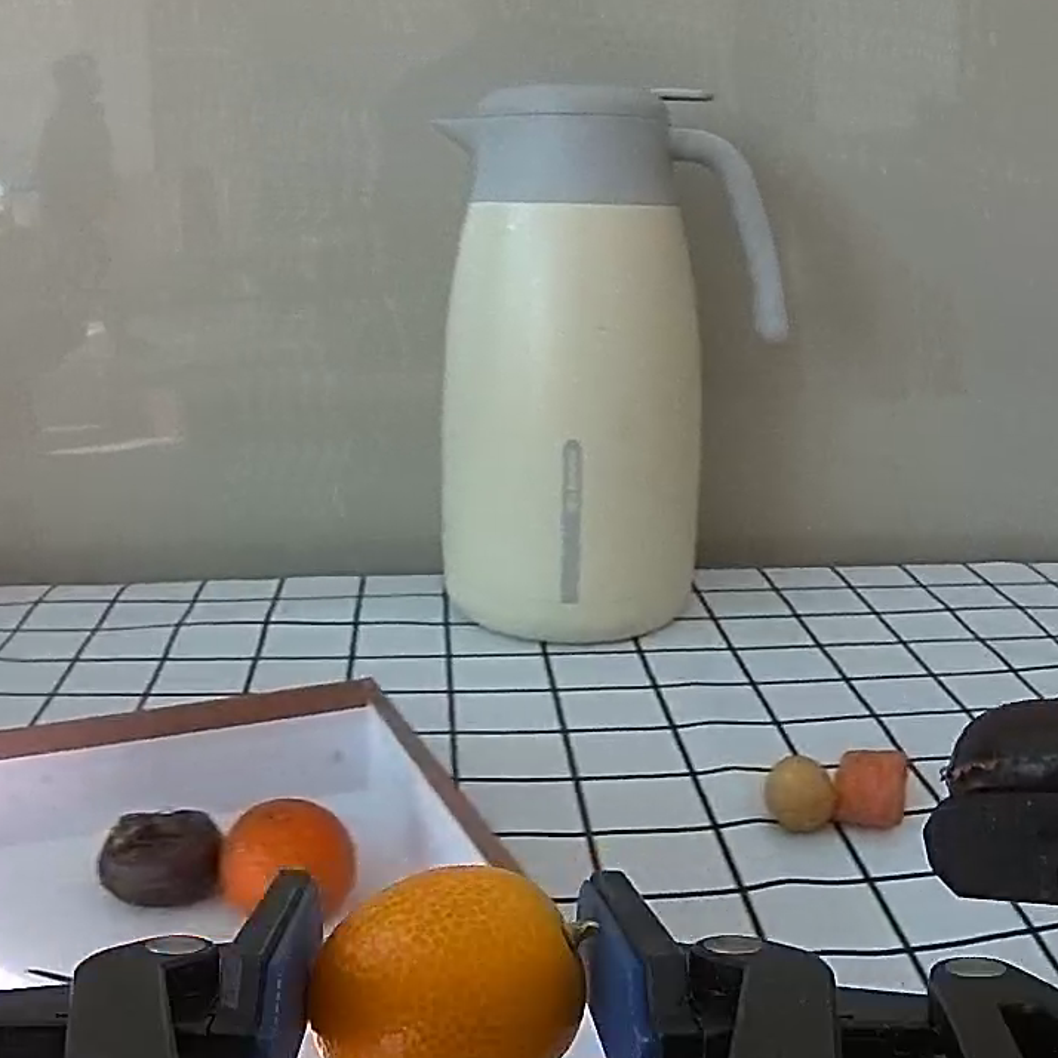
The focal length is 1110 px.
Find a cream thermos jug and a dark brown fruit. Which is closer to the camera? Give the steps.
Cream thermos jug: at (572, 332), depth ≈ 49.5 cm
Dark brown fruit: at (160, 854), depth ≈ 34.0 cm
Comparison: 34.0 < 49.5
Closer to the camera: dark brown fruit
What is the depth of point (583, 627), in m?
0.54
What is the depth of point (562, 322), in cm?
49.4
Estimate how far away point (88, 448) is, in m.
0.65
